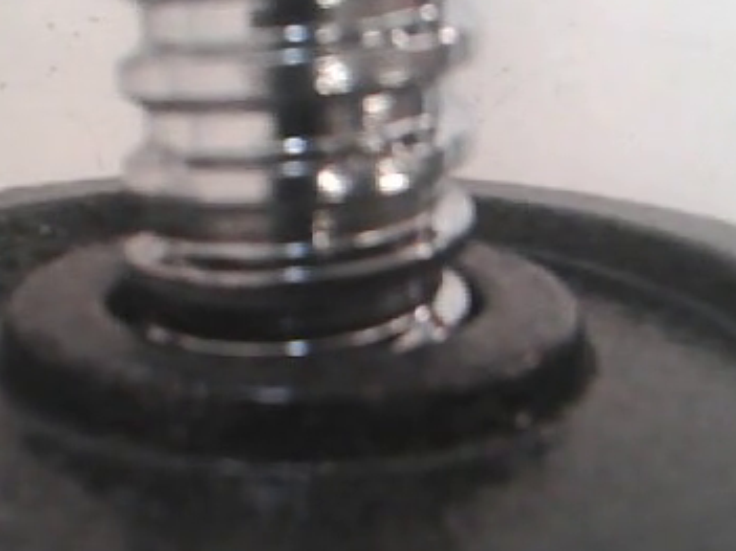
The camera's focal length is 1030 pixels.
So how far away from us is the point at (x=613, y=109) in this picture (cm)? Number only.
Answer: 18.5
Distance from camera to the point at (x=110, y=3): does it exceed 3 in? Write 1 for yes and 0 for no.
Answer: 1
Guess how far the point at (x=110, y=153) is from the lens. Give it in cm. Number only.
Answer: 15.9
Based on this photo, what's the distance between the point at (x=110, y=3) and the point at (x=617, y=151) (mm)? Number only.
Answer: 90
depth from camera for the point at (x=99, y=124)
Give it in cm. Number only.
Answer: 15.9
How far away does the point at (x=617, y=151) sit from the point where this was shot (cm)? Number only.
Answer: 18.5
